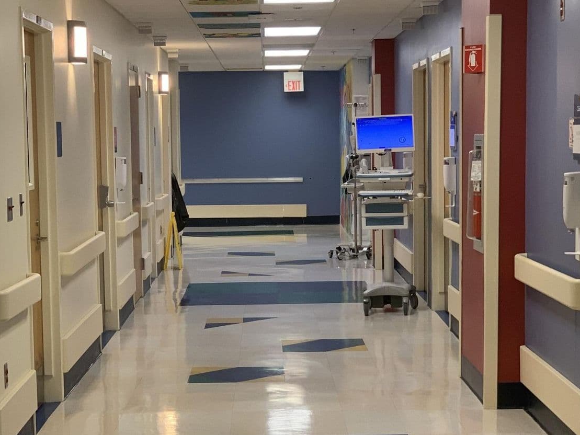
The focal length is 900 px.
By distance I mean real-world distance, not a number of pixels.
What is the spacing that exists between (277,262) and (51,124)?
687 centimetres

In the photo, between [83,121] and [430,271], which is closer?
[83,121]

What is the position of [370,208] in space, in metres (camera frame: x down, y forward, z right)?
(-0.09, 8.49, 0.76)

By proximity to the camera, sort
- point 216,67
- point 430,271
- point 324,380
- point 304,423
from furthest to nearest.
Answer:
point 216,67 → point 430,271 → point 324,380 → point 304,423

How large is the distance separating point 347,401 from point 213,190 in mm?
12467

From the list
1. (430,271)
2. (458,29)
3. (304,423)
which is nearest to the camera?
(304,423)

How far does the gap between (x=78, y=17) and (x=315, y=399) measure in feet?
10.6

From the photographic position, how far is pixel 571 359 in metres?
4.44

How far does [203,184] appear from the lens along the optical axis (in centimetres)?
1770

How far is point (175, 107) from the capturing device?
1272 centimetres

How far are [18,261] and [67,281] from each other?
134 centimetres

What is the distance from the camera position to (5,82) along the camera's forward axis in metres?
4.50

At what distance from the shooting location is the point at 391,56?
11241 millimetres

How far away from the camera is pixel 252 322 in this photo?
8034 millimetres

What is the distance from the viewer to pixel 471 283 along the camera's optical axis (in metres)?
5.77

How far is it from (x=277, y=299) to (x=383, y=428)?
14.2ft

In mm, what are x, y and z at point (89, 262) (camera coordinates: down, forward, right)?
(323, 6486, -1450)

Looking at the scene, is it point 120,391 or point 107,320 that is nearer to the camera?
point 120,391

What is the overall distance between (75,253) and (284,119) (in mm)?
12138

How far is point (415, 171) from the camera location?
9501 millimetres

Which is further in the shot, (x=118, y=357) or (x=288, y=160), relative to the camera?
(x=288, y=160)

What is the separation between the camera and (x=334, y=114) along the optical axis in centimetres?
1773

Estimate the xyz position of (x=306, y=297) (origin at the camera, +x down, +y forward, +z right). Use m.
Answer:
(0.83, 9.34, 0.17)
